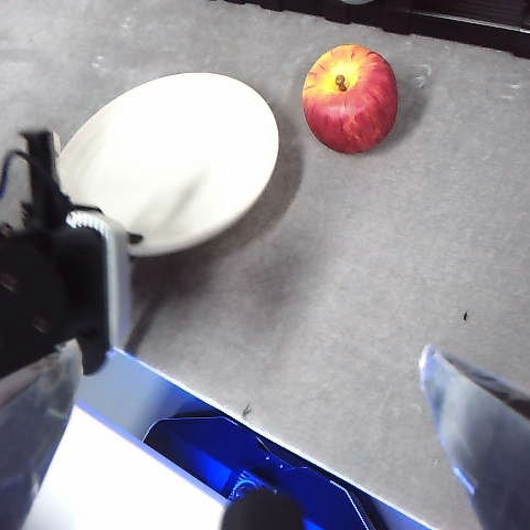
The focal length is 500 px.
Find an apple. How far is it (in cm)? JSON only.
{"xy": [350, 98], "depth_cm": 34.7}
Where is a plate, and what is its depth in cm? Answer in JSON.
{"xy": [179, 154], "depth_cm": 45.5}
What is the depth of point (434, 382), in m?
0.13
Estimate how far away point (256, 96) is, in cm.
42.1
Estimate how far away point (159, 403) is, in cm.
121.4
